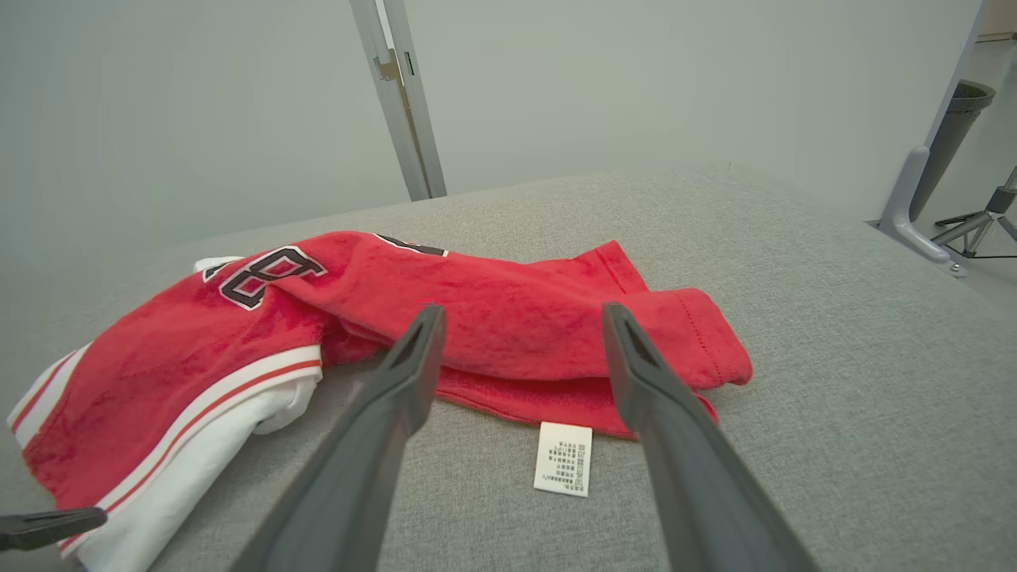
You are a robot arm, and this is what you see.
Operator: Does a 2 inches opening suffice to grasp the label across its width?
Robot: Yep
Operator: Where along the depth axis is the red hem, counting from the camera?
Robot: 7.9 inches
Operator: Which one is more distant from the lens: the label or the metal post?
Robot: The metal post
